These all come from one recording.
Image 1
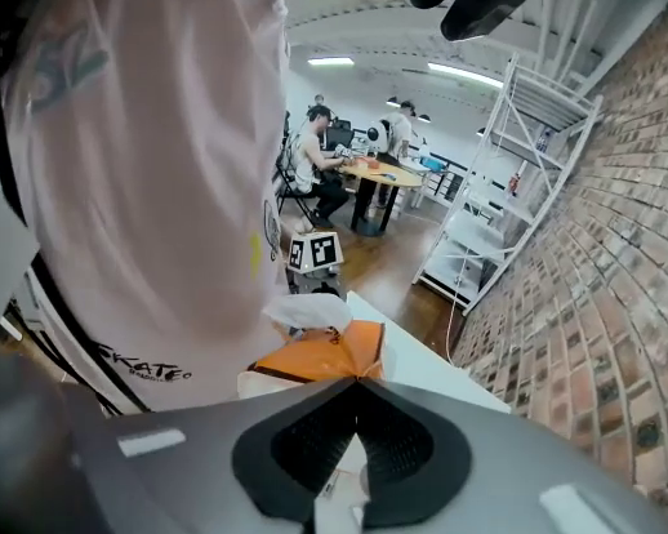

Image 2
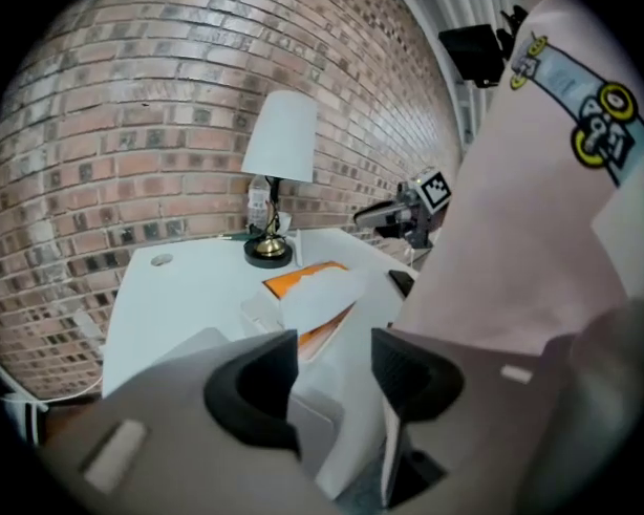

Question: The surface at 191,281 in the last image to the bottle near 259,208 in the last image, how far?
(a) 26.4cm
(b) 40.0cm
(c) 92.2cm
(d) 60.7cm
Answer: a

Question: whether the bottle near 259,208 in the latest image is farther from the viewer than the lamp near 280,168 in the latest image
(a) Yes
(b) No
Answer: a

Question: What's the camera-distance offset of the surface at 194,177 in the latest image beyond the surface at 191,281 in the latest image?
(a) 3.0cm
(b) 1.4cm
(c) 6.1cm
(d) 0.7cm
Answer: c

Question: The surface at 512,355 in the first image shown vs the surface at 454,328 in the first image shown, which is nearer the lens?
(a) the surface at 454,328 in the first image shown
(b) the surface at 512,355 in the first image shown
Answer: b

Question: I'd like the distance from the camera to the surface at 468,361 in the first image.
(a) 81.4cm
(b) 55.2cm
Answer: a

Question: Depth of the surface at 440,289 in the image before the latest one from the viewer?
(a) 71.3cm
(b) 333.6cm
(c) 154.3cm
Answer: c

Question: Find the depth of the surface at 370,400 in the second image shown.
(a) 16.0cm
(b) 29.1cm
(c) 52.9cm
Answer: a

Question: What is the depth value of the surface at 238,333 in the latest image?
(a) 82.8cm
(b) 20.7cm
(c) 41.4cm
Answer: b

